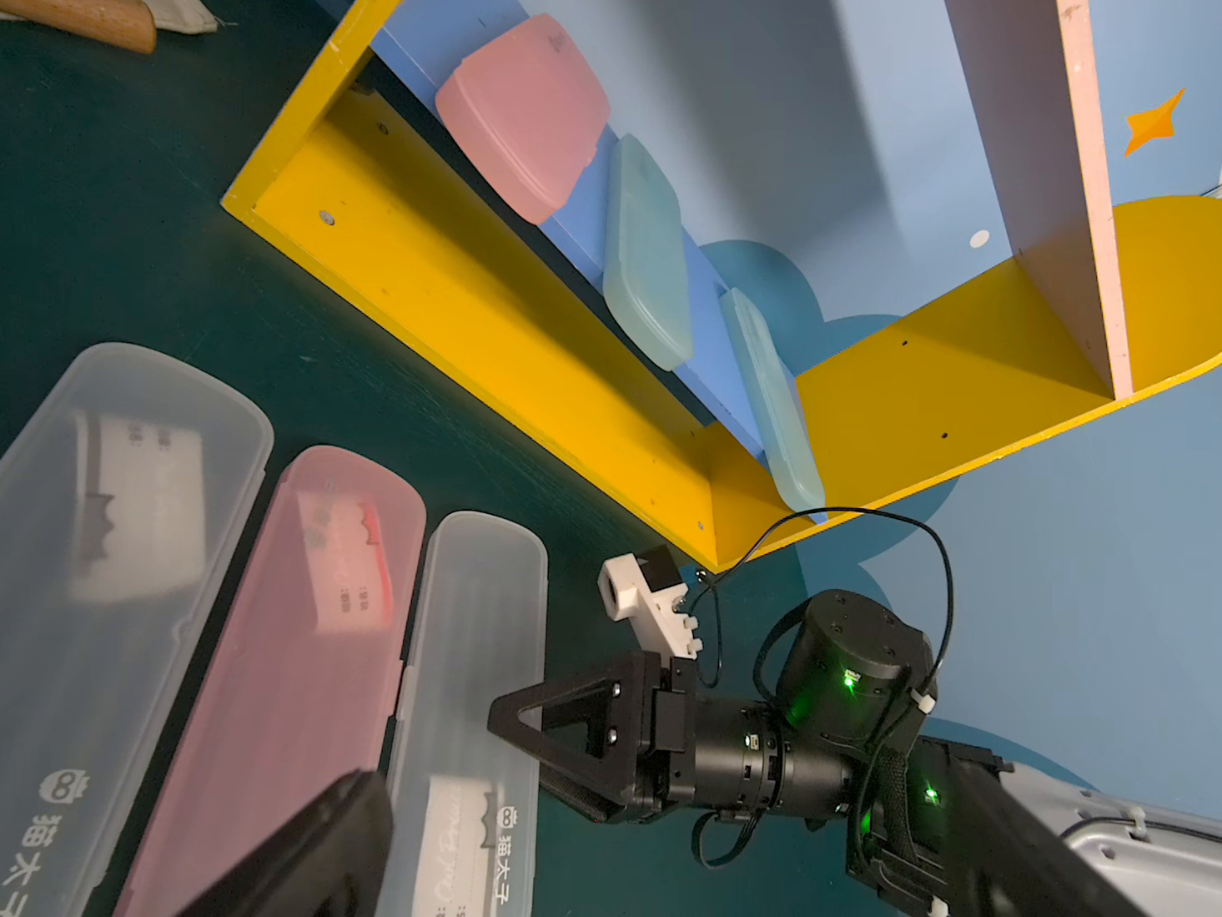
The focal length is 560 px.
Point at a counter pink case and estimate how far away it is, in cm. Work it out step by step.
Pixel: (303, 678)
Edges: (207, 674), (382, 740)
Span in the image = √((382 − 207)² + (740 − 674)²) = 187 px
Physical span ≈ 7.8 cm
Depth = focal length × physical span / span in the image = 560 × 7.8 / 187 = 23.4 cm
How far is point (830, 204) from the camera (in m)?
0.686
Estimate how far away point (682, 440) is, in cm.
65.7
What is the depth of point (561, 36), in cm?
38.4
